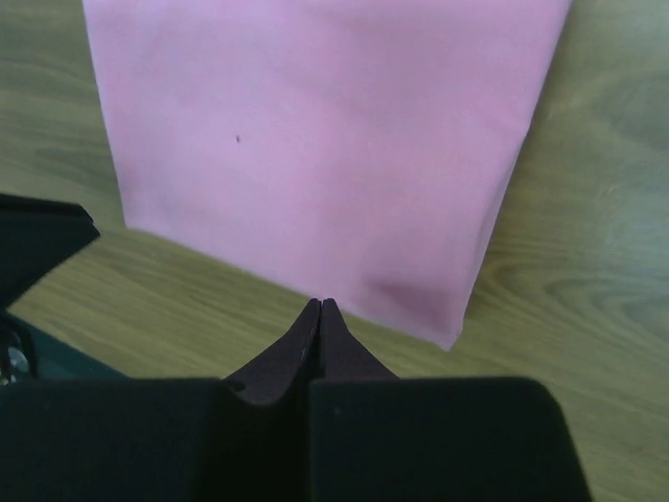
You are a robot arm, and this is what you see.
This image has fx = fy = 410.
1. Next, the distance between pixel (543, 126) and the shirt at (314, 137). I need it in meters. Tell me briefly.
roughly 0.088 m
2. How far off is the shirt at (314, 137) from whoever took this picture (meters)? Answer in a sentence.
It's roughly 0.176 m from the lens.
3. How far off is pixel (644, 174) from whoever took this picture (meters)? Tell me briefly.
Maybe 0.132 m.
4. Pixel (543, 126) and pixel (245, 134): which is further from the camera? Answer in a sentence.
Pixel (245, 134) is farther.
